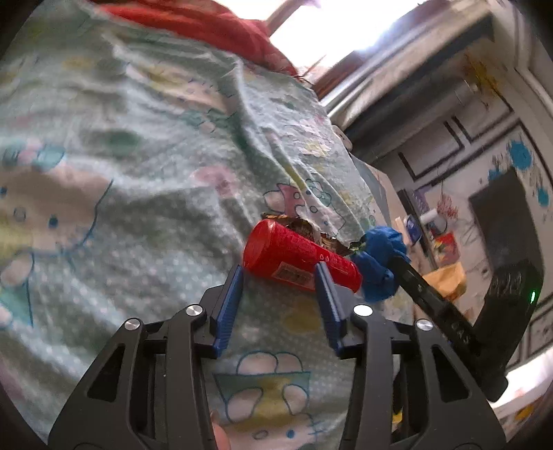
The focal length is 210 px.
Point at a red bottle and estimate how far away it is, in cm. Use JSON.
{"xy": [277, 253], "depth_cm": 11.3}
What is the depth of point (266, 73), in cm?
32.4
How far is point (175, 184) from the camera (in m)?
0.121
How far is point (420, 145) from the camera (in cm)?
198.9
